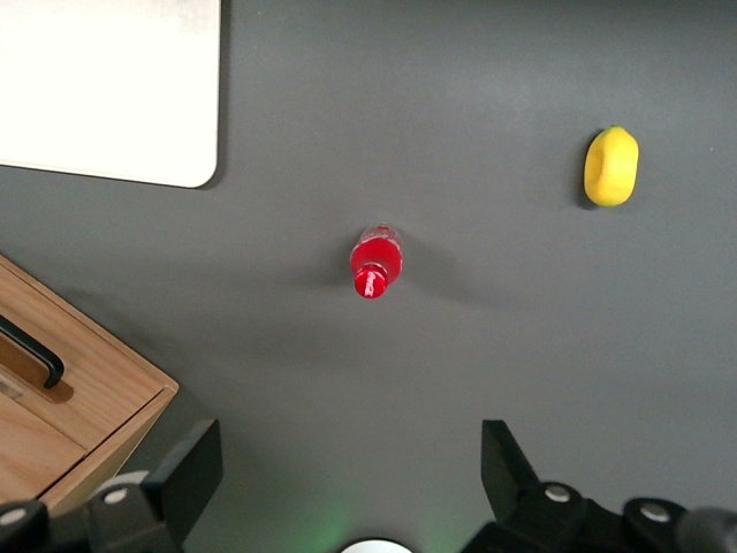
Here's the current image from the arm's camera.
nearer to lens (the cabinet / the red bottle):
red bottle
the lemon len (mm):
86
